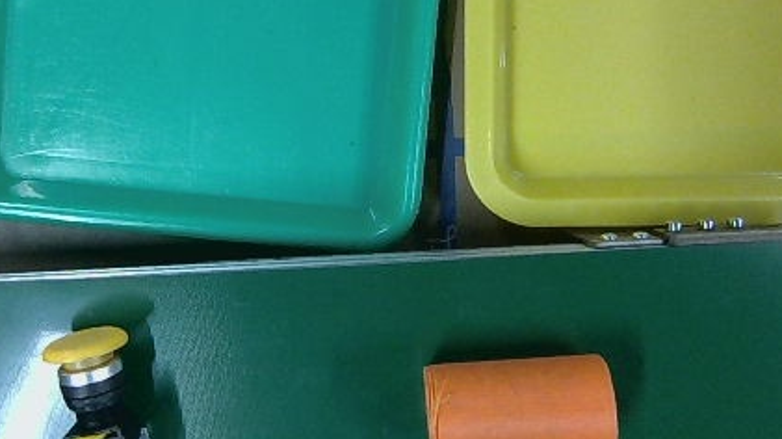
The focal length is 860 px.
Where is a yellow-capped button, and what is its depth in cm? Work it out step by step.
Position in the image: (91, 345)
Endpoints: (42, 349), (126, 342)
Apparent size = sqrt((126 - 42)**2 + (349 - 342)**2) = 84 px
True size ~ 3.9 cm
Depth = focal length * true size / apparent size = 860 * 3.9 / 84 = 39.9 cm
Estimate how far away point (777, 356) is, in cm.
40.0
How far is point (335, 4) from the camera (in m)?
0.463
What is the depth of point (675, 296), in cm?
40.1
